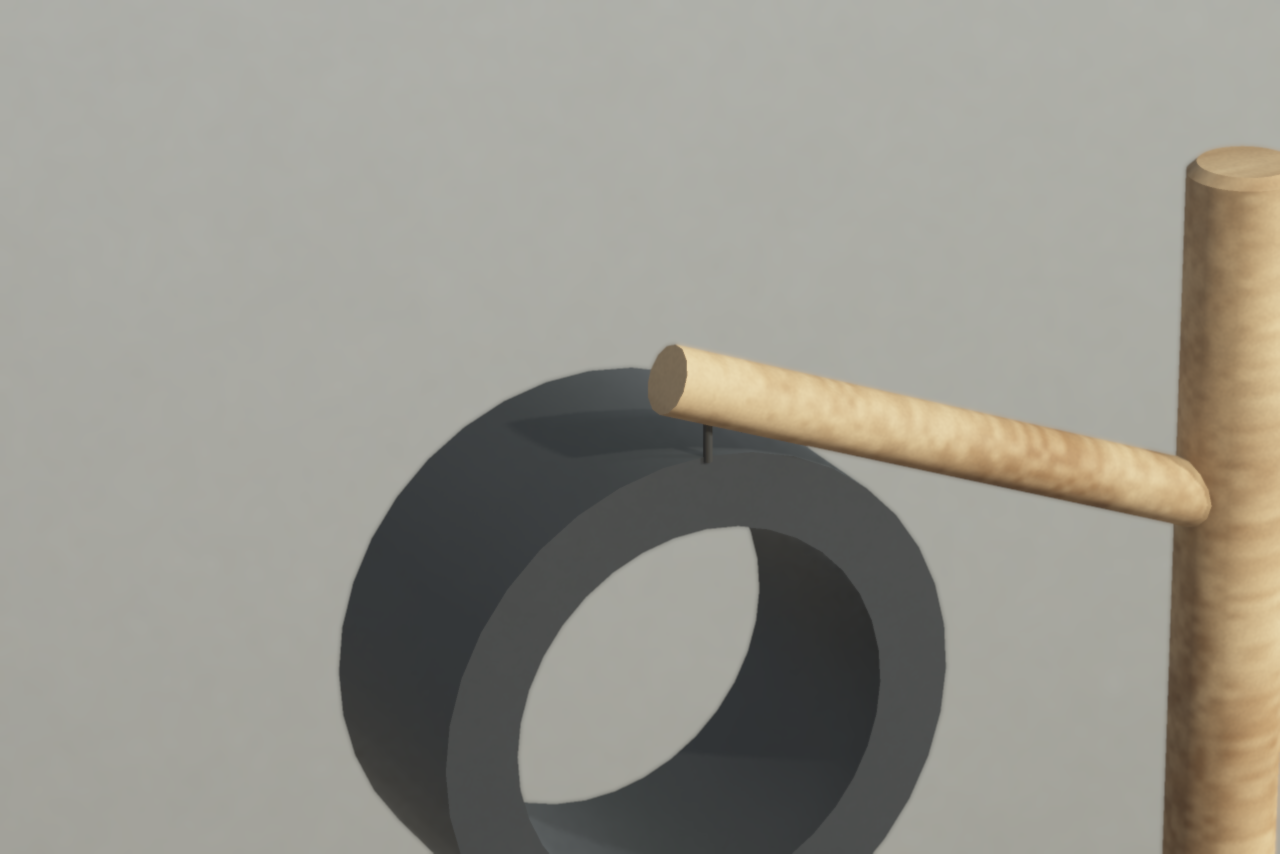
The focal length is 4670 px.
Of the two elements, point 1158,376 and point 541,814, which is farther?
point 1158,376

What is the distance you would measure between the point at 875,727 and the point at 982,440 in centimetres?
6.1

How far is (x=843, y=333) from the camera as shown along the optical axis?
319.5 cm

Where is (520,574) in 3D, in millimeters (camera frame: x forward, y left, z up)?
(836, 21, -26)

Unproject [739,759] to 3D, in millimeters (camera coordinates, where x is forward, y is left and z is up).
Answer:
(913, -19, -65)

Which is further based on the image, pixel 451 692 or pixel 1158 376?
pixel 1158 376

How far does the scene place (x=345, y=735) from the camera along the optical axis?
321.8 cm

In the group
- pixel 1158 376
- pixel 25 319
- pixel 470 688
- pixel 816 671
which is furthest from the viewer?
pixel 1158 376

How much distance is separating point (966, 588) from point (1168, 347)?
0.221m

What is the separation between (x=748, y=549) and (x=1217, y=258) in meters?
2.367

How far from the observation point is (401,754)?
0.862 meters

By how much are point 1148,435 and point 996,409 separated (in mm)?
117

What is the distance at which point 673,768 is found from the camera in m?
0.922

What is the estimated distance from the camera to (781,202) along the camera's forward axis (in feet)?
10.329

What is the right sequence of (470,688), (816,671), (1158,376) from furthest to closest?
(1158,376), (816,671), (470,688)

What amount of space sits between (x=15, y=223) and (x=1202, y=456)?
219.7 cm

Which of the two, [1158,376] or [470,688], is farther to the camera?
[1158,376]

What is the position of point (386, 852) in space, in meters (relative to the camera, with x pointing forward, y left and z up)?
(3.259, 0.177, -0.297)

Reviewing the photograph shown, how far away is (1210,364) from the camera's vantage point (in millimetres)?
884

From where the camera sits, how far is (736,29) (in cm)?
309.4

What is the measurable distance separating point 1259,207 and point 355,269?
2244 millimetres

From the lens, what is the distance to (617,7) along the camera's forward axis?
120.80 inches

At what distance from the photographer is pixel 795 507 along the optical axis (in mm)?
859
